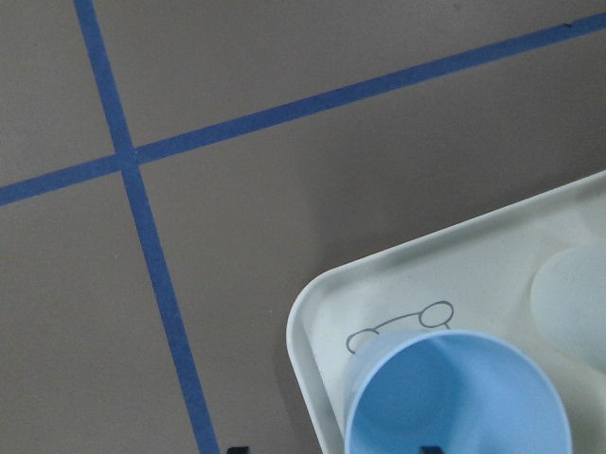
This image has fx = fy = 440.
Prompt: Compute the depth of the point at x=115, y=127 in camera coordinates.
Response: around 24.1cm

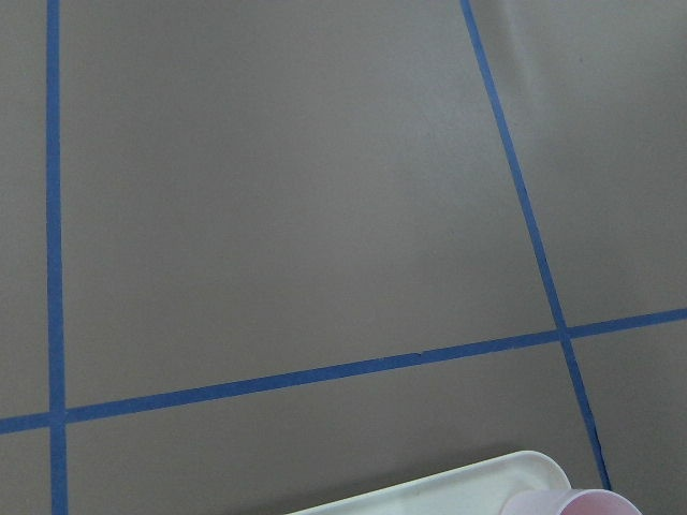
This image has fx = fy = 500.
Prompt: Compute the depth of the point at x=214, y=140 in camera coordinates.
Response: around 42.5cm

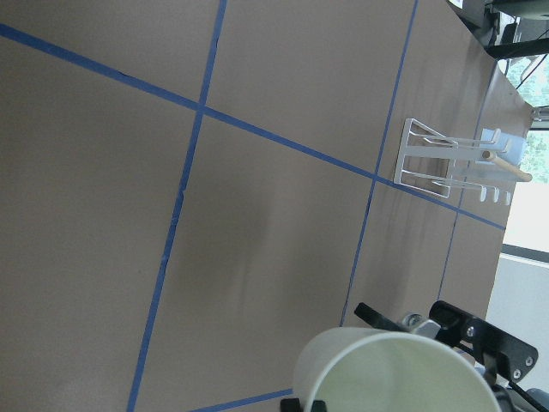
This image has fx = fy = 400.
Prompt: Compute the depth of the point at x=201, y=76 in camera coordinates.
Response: around 47.4cm

